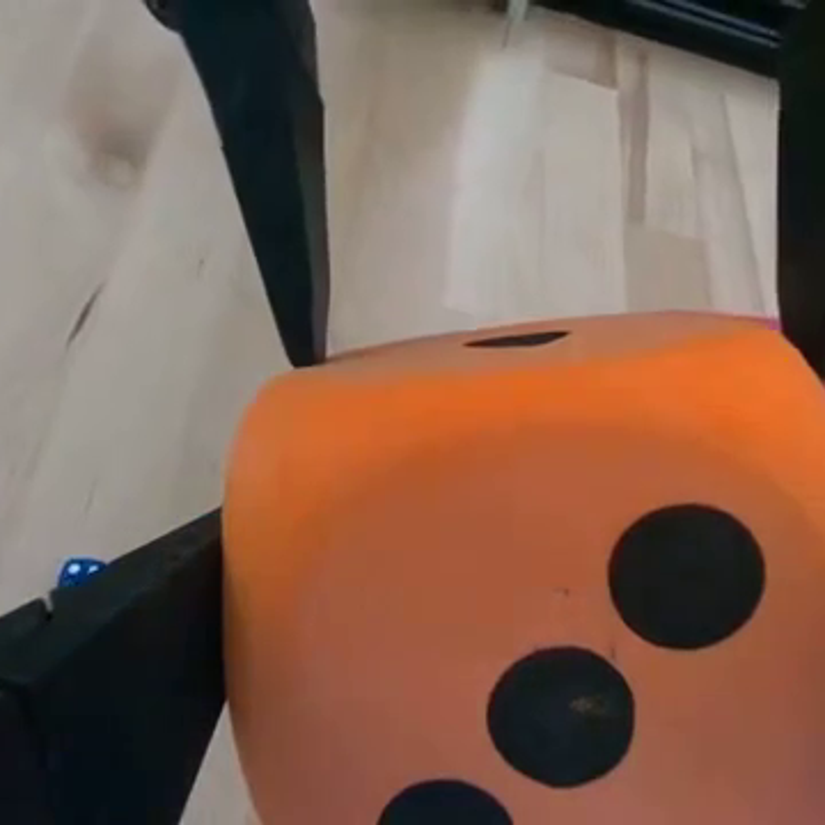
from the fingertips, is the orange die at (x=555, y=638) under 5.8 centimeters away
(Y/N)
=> Y
